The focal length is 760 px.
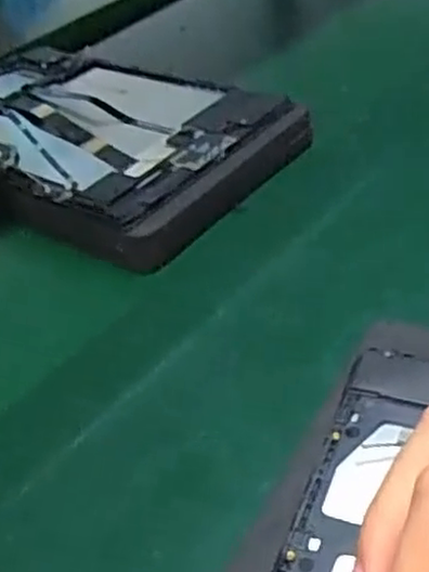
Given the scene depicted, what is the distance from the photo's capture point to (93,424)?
0.304 meters

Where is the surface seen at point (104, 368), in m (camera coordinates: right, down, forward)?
(-0.048, 0.036, 0.332)

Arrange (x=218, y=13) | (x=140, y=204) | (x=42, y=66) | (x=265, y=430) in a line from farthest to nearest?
(x=218, y=13)
(x=42, y=66)
(x=140, y=204)
(x=265, y=430)

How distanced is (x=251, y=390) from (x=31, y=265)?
170 mm

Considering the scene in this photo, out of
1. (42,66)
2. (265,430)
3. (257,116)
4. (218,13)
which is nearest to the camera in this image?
(265,430)

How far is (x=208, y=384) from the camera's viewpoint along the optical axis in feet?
1.033

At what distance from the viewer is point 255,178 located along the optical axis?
0.431 m

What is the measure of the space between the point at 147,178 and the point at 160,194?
0.062 feet

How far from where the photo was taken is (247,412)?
11.95 inches

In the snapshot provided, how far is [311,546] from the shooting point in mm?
224

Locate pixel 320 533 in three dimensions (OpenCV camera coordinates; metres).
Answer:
(0.032, 0.075, 0.227)

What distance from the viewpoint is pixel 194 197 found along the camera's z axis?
405mm

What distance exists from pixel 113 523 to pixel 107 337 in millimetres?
101

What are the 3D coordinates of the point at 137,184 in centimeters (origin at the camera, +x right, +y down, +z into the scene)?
(-4.2, -5.4, 41.2)

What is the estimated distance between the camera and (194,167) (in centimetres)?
41.5

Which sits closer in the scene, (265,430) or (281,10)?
(265,430)

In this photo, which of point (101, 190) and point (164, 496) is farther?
point (101, 190)

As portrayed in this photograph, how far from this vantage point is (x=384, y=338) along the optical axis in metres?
0.289

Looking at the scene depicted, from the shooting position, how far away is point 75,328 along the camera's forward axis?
0.362 metres

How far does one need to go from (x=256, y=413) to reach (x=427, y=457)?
12.0 centimetres

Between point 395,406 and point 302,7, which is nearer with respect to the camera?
point 395,406

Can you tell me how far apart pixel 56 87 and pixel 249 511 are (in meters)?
0.371

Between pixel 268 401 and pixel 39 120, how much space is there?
0.278 metres
